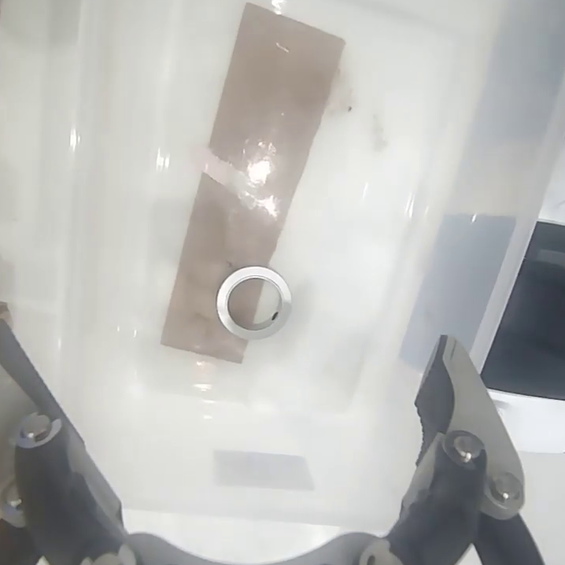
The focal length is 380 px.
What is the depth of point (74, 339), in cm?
26.1
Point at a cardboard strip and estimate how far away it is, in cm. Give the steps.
Location: (283, 64)
Edge pixels: (208, 355), (295, 20)
Apparent span = √((295 − 208)² + (355 − 20)²) = 346 px
Physical span ≈ 21.5 cm
Distance from the camera = focal length × physical span ÷ apparent span = 380 × 21.5 ÷ 346 = 23.6 cm
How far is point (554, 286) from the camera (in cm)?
63.3
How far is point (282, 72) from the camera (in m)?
0.219
